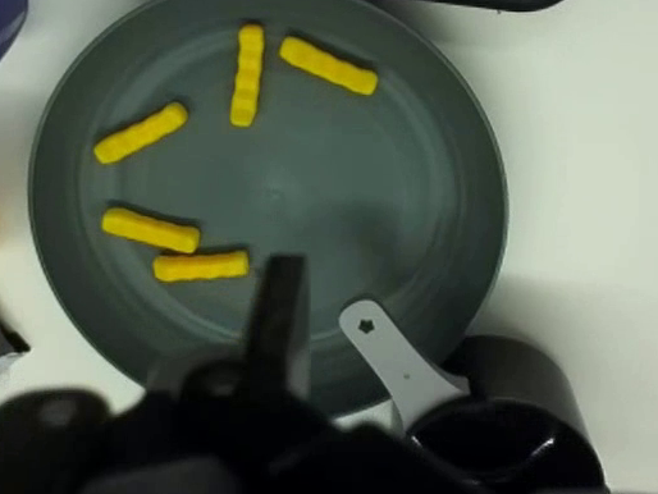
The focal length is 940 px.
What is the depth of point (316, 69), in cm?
49.1
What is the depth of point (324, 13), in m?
0.479
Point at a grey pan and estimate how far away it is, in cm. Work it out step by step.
Location: (357, 179)
Endpoints: (33, 151), (504, 229)
Size in pixels = sqrt((504 - 33)^2 + (229 - 151)^2) = 477 px
Actual size: about 25.1 cm
Distance from the camera = focal length * actual size / size in pixels = 940 * 25.1 / 477 = 49.5 cm
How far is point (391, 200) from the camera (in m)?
0.521
